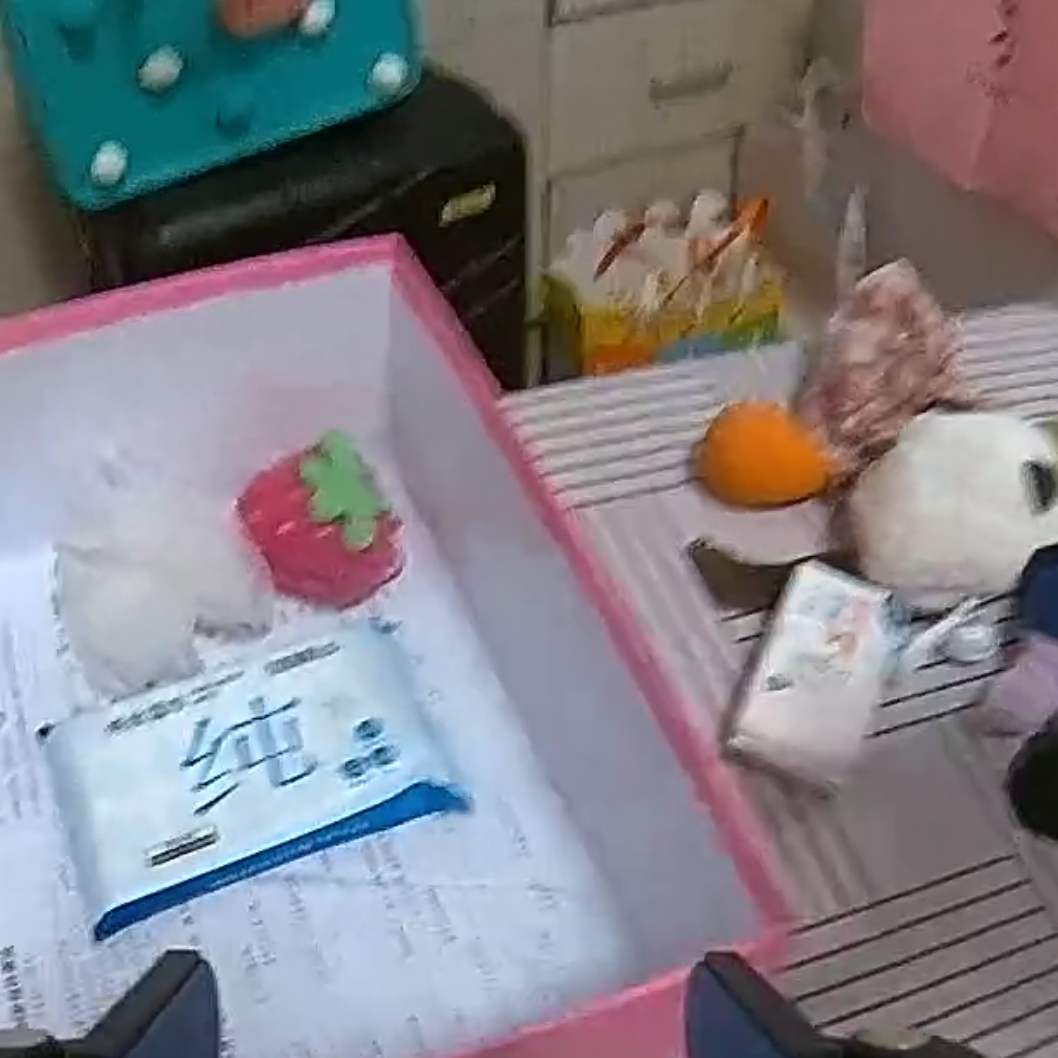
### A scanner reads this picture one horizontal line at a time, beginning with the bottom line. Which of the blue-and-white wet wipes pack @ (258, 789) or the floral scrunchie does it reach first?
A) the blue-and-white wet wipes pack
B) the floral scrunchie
A

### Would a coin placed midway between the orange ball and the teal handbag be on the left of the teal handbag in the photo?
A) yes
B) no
B

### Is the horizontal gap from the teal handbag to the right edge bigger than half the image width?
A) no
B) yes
B

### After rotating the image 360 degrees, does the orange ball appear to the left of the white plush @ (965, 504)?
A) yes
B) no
A

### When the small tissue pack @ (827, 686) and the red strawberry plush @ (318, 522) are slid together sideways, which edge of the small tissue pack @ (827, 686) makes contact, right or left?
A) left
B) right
A

